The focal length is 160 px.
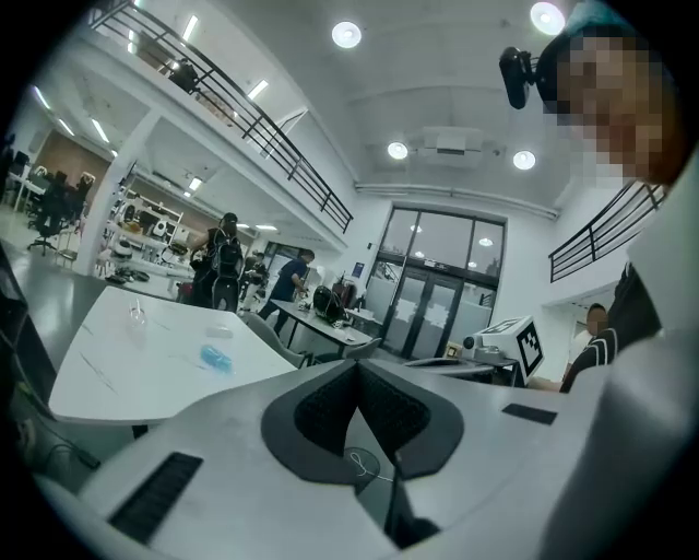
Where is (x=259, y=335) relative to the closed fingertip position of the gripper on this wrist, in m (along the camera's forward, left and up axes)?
(0.757, 0.558, -0.274)

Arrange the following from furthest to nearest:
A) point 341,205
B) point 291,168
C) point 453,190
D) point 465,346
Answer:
point 341,205 > point 453,190 > point 291,168 > point 465,346

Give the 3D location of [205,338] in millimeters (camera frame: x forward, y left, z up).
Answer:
(480, 553, -222)

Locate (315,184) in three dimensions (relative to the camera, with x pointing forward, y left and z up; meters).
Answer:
(3.726, 0.949, 2.358)

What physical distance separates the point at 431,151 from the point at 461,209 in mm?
1750

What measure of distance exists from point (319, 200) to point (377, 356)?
412.2 cm

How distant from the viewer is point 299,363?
37.37 inches

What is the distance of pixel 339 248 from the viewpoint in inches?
197.63

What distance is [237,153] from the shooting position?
1.968m

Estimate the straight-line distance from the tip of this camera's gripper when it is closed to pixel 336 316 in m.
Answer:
1.641

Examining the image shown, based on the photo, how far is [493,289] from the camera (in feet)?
11.319

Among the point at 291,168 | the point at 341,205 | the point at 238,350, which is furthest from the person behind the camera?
the point at 341,205

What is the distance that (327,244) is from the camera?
4.964 meters

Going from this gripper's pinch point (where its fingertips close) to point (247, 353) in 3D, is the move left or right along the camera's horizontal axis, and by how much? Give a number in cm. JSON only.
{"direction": "left", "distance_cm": 40.7}

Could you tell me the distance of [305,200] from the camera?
11.401ft

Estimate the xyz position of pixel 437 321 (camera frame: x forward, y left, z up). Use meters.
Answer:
(3.852, -2.114, -1.050)

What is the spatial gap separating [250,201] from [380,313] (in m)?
4.524

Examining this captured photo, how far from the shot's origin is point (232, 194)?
10.833ft

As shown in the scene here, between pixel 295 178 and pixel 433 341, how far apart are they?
16.409ft

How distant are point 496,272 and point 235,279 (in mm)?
5264

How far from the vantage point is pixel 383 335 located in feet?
14.188

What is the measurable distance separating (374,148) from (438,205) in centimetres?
251.2

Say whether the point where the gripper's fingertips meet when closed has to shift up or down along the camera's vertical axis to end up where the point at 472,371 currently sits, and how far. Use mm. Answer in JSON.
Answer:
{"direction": "down", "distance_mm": 42}

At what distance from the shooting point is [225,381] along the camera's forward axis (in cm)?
34.6

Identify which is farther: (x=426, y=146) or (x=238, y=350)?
(x=426, y=146)

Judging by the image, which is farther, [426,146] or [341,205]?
[341,205]

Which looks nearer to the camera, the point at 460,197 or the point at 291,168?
the point at 291,168
